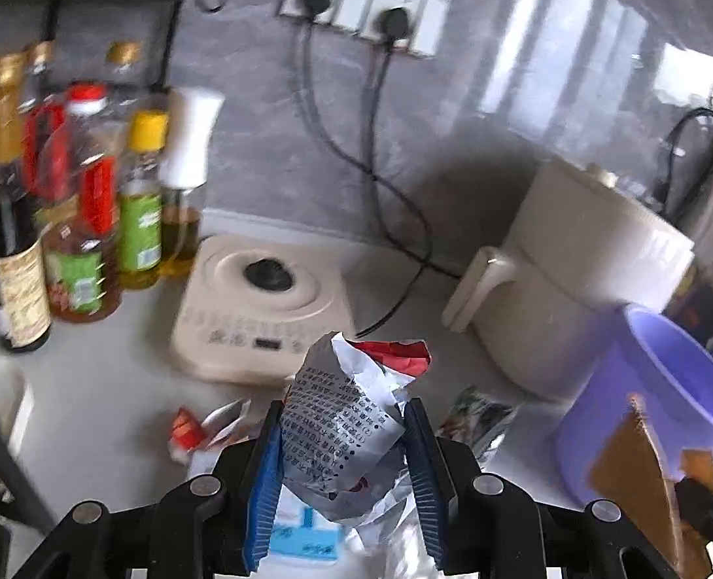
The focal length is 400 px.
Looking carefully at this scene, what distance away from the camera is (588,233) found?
35.5 centimetres

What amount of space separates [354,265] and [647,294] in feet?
1.21

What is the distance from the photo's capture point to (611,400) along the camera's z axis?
0.30 metres

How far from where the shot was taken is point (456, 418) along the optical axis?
326 millimetres

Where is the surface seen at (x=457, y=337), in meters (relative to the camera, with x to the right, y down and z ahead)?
(0.128, 0.059, 0.496)

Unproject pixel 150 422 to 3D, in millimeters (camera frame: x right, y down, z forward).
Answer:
(-158, 100, 267)

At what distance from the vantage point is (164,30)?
333 millimetres

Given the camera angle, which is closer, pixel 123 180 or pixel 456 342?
pixel 123 180

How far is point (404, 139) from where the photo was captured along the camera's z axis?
0.47 m

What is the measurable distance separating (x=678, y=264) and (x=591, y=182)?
0.15 meters

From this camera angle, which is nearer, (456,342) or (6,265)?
(6,265)

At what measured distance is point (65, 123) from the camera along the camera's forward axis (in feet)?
0.79

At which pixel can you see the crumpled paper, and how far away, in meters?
(338,434), 0.103 meters

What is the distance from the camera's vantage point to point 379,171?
1.602 ft

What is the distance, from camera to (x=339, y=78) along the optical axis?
0.41 metres

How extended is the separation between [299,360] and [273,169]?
24.5cm

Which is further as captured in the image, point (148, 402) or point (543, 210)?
point (543, 210)

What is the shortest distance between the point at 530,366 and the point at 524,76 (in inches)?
14.34
